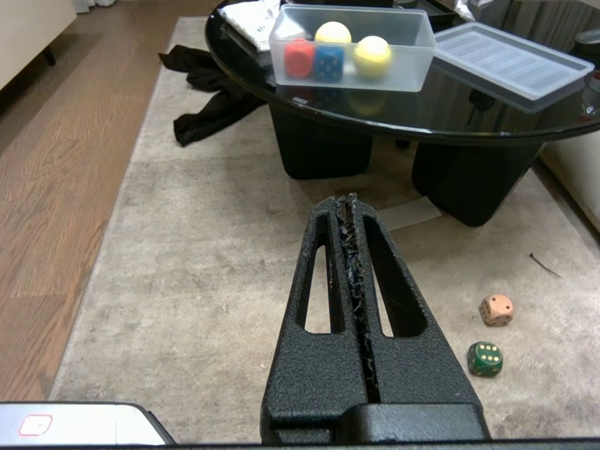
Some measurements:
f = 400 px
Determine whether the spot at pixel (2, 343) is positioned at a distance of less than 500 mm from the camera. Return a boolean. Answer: False
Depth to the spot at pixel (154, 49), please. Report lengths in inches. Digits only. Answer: 70.8
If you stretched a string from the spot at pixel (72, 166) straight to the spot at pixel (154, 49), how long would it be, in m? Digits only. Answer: 0.851
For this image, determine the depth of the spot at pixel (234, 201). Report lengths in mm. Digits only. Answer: 1081
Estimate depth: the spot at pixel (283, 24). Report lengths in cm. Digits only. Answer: 71.1
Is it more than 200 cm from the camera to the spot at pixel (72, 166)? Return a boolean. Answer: False
